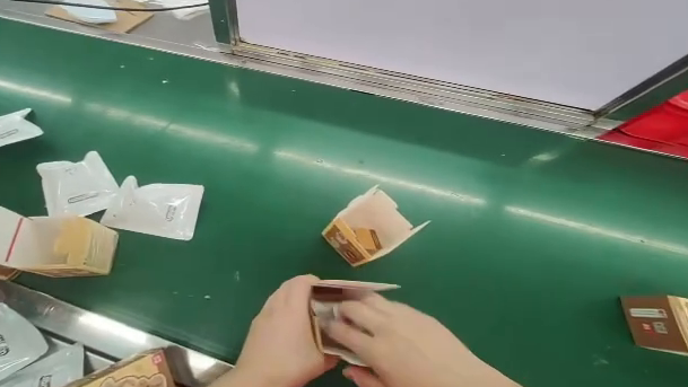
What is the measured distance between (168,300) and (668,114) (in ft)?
3.030

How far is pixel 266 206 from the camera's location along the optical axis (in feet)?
1.900

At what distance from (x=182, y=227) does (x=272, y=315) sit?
0.238m

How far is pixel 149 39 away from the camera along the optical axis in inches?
28.28

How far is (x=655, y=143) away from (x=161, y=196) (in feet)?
3.116

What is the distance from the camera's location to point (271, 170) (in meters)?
0.611

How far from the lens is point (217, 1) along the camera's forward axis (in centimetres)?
55.7

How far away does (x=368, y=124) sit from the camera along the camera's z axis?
84.4 cm

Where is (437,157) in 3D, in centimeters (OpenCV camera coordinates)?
(23.4, -12.6, 97.6)

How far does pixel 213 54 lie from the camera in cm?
72.6

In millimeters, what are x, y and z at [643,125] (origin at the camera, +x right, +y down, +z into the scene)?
(560, -181, 775)

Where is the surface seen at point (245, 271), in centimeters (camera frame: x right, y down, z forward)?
(-14.0, 14.1, 53.7)

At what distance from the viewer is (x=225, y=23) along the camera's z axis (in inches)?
24.09

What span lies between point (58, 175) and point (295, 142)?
1.835 ft

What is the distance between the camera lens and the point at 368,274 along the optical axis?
0.577 m

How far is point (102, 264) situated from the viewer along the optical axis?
46.8 centimetres
